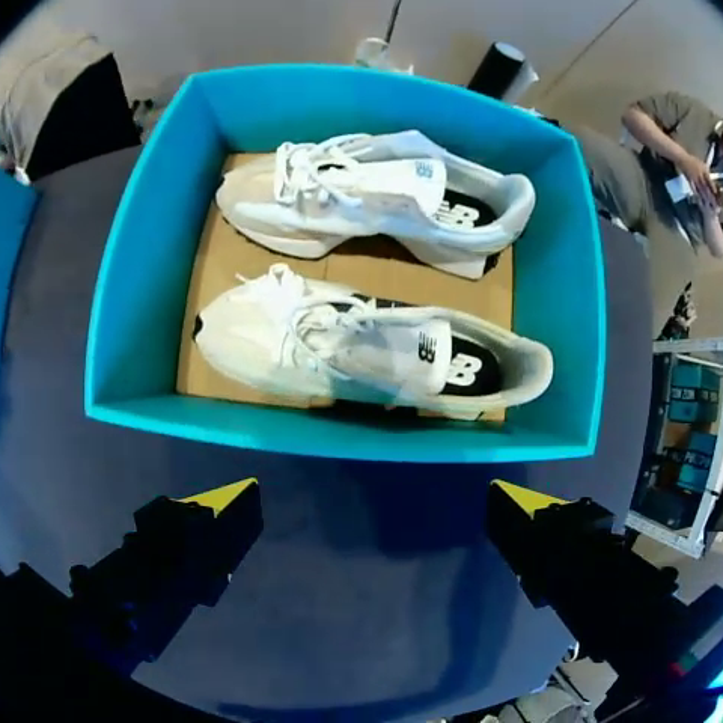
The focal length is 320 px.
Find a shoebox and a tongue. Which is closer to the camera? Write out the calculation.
Shoebox: at (553, 259), depth ≈ 25.8 cm
Tongue: at (405, 357), depth ≈ 21.2 cm
Comparison: 21.2 < 25.8
Closer: tongue
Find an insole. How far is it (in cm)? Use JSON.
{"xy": [476, 369], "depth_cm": 27.8}
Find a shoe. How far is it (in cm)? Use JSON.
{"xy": [302, 199], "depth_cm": 22.1}
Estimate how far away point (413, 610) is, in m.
0.322
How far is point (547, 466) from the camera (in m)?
0.345
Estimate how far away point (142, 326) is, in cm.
20.7
